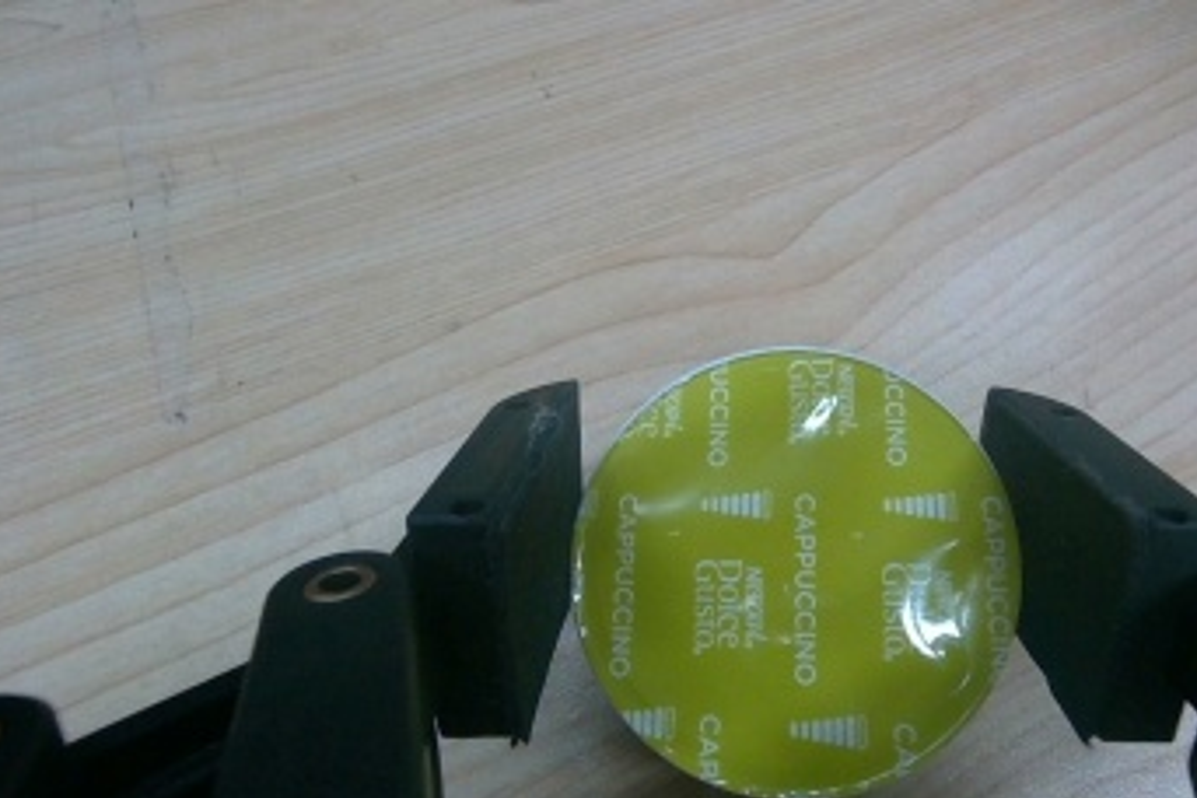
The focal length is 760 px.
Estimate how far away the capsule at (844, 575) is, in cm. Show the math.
True size ≈ 5.0 cm
Edge pixels: (575, 575), (1016, 575)
Apparent size = 1016 - 575 = 441 px
Distance = focal length × true size / apparent size = 760 × 5.0 / 441 = 8.6 cm
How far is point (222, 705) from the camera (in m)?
0.066
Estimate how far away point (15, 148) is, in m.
0.185
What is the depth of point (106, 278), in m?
0.164
